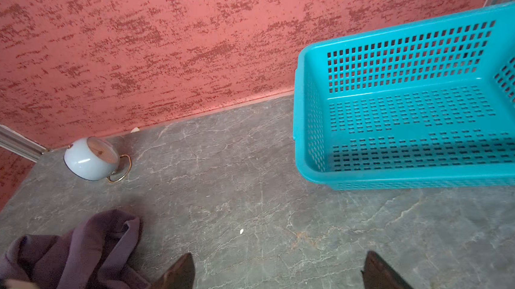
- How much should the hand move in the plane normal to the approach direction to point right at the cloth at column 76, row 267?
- Shift 287 millimeters left and 187 millimeters down.
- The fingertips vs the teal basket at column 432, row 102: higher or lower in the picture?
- The fingertips are lower in the picture.
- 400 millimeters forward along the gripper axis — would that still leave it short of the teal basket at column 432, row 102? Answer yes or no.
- No.
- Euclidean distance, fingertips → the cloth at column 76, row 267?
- About 367 millimeters straight-line.
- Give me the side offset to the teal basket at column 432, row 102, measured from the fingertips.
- Best guess: 283 millimeters right.
